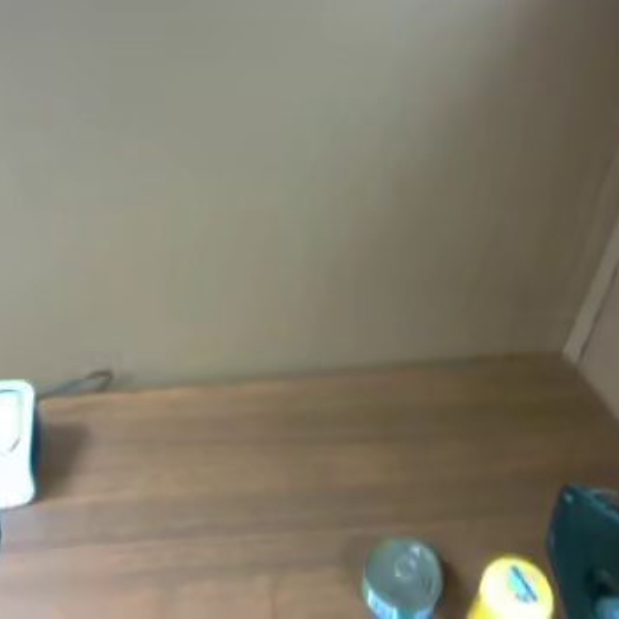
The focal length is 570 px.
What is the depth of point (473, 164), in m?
0.690
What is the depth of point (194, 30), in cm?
56.3
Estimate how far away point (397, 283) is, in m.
0.773
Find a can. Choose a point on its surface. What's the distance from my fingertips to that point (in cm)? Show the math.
Where the fingertips would meet: at (272, 509), depth: about 9.5 cm
Can: at (402, 582), depth: about 53.9 cm
Ahead = object depth - fingertip depth = 53.9 - 9.5 = 44.4 cm
Right of the fingertips: about 12.3 cm
Down from the fingertips: about 23.3 cm
Distance = sqrt(ahead^2 + right^2 + down^2) = sqrt(44.4^2 + 12.3^2 + 23.3^2) = 51.6 cm
